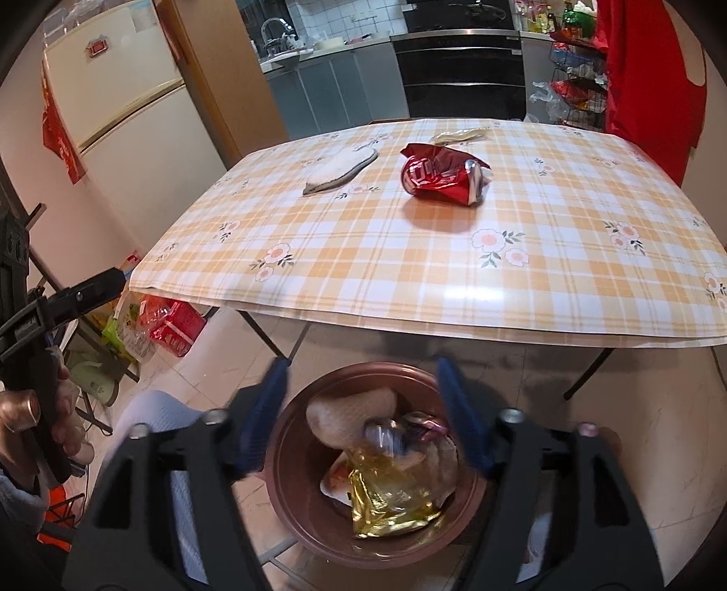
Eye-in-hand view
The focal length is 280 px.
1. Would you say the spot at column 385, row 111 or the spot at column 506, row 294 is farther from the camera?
spot at column 385, row 111
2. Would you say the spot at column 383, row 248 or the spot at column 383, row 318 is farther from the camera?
spot at column 383, row 248
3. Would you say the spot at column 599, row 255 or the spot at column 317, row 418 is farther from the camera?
spot at column 317, row 418
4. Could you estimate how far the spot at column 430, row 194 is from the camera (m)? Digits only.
0.36
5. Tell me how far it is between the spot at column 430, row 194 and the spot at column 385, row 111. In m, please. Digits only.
2.02
